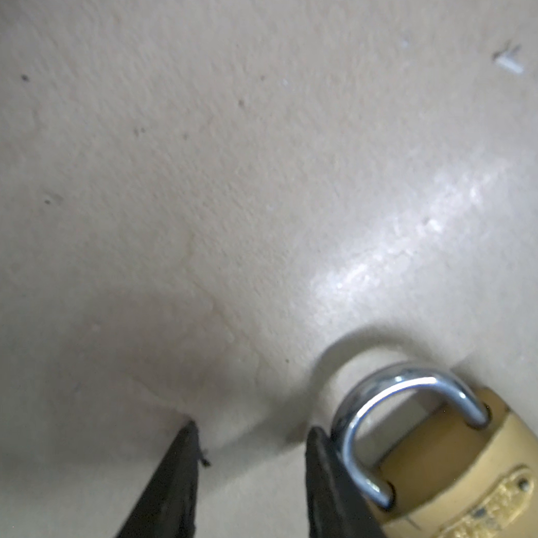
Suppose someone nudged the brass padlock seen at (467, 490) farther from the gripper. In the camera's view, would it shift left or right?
right

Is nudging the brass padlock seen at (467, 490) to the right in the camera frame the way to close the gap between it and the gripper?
no

